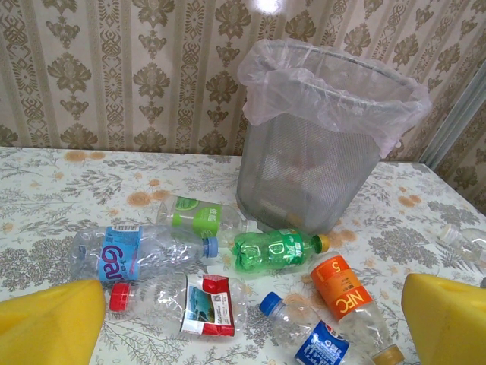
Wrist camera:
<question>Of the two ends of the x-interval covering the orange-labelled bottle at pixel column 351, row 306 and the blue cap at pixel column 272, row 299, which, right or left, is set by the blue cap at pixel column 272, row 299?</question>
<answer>left</answer>
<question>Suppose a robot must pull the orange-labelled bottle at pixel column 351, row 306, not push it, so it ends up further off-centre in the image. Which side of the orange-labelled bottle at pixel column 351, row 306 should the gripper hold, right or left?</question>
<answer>right</answer>
